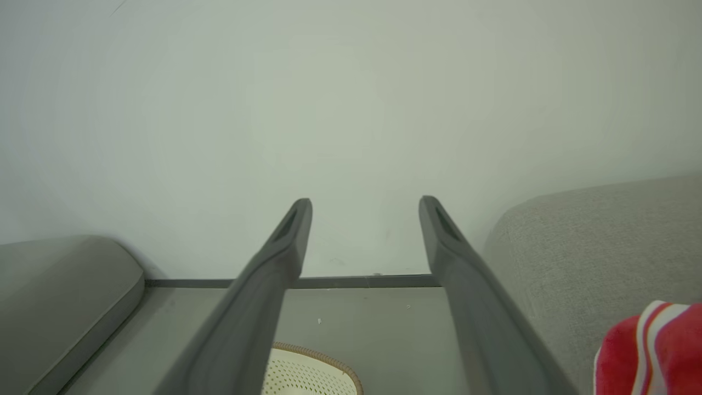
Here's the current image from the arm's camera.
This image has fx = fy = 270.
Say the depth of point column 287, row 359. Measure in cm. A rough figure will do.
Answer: Around 53 centimeters
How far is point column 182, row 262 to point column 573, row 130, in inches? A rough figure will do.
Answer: Around 45 inches
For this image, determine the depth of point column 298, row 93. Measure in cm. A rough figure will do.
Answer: Around 49 centimeters
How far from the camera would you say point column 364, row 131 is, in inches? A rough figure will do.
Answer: Around 20 inches
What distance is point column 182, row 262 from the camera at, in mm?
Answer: Around 964 millimeters
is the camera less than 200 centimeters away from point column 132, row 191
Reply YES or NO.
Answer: YES
